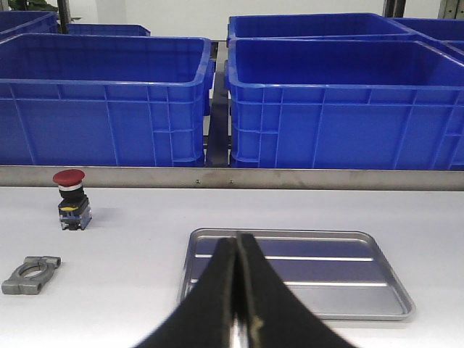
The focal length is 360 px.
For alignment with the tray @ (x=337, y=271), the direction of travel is right.
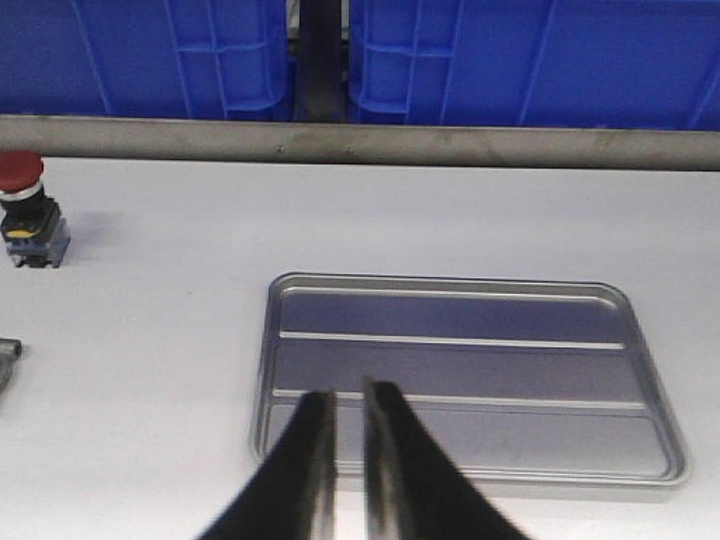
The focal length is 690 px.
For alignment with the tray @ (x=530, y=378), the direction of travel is right.
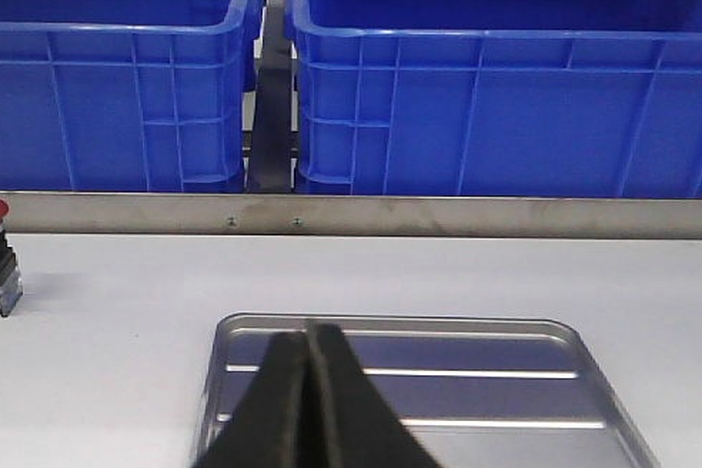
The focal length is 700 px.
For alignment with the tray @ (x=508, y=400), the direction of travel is right.
